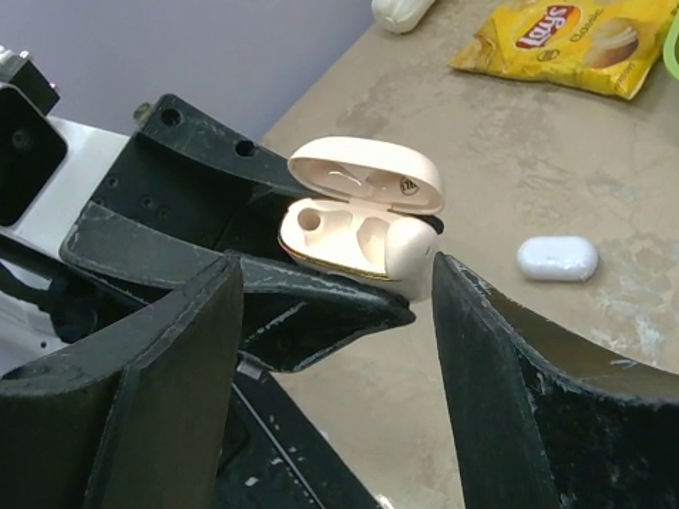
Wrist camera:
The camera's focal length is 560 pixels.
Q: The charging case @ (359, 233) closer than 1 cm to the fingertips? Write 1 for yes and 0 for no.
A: 0
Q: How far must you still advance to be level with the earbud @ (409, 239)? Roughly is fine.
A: 1 cm.
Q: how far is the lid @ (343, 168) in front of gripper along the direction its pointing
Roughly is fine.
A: 4 cm.
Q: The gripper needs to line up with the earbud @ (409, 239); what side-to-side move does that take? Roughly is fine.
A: Right 2 cm.
